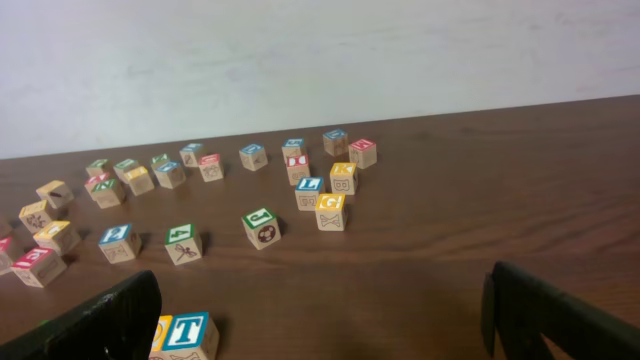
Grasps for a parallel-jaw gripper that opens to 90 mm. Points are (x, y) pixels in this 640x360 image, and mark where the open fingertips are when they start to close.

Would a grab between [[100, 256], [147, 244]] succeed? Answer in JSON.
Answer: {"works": true}

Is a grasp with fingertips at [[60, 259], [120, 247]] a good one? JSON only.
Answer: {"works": false, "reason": "finger_hits_object"}

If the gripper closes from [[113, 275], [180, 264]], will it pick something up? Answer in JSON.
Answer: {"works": false, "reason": "finger_hits_object"}

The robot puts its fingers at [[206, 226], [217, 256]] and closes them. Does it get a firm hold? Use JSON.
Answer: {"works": false, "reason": "slips"}

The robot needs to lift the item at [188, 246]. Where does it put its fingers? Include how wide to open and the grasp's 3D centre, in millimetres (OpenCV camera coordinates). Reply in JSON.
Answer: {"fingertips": [[163, 256], [211, 244]], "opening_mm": 52, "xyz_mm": [-143, 79, 357]}

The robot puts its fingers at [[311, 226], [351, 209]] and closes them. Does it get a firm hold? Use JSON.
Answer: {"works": true}

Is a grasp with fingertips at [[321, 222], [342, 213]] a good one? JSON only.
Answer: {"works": false, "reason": "too_narrow"}

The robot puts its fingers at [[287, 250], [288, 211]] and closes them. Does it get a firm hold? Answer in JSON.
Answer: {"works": false, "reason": "slips"}

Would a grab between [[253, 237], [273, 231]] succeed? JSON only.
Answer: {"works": false, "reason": "too_narrow"}

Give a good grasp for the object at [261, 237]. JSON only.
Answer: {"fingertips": [[241, 244], [284, 224]]}

